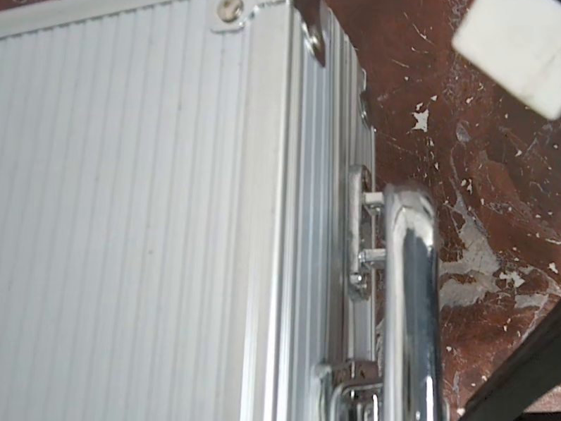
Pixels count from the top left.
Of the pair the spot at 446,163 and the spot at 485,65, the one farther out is the spot at 446,163.
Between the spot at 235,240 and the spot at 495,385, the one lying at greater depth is the spot at 495,385.
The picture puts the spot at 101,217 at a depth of 0.117 m.
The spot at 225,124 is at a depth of 0.114 m.
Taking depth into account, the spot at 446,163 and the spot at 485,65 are 0.135 m apart.
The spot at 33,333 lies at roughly 0.115 m from the camera.
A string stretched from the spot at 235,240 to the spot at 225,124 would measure 0.026 m.
